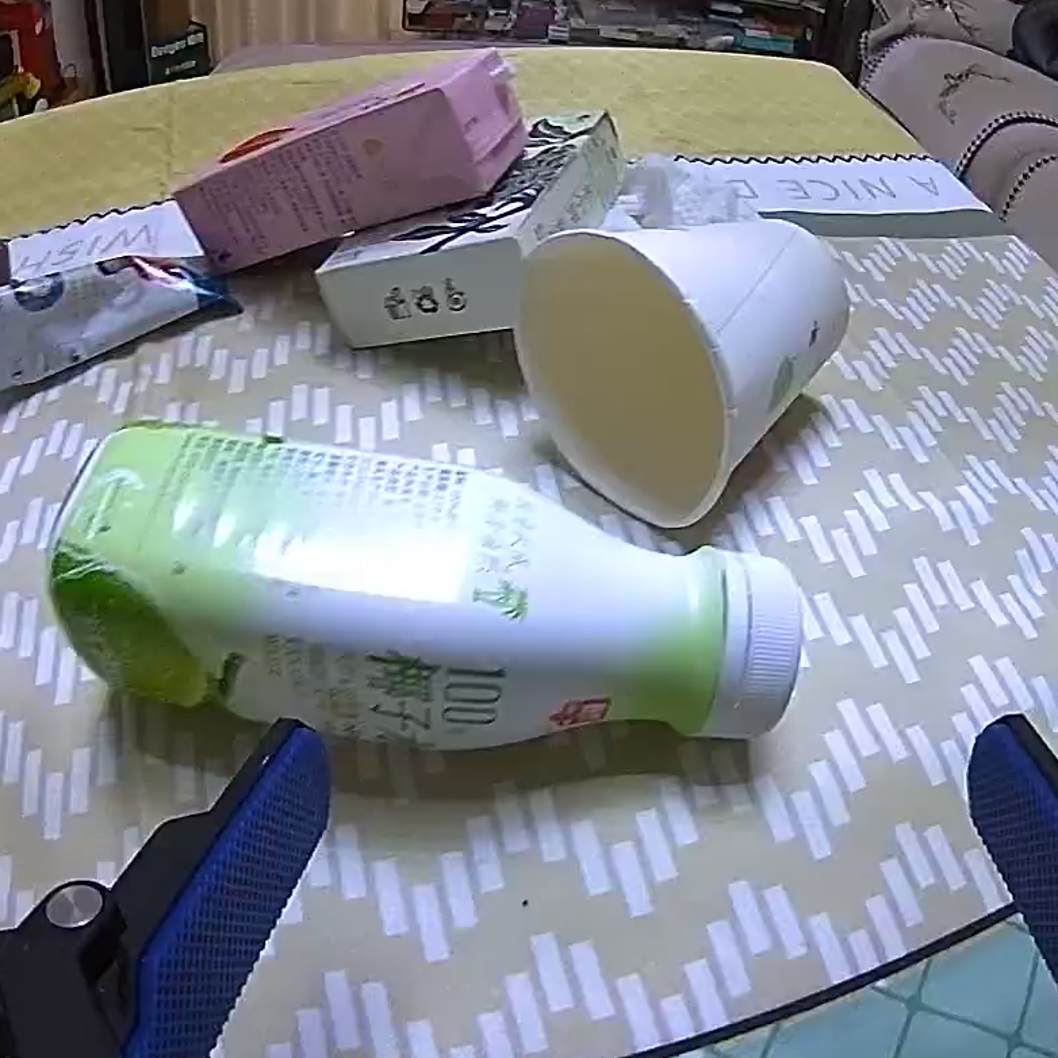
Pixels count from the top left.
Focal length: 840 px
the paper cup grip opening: 0.072 m.
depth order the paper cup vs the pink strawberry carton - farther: The pink strawberry carton.
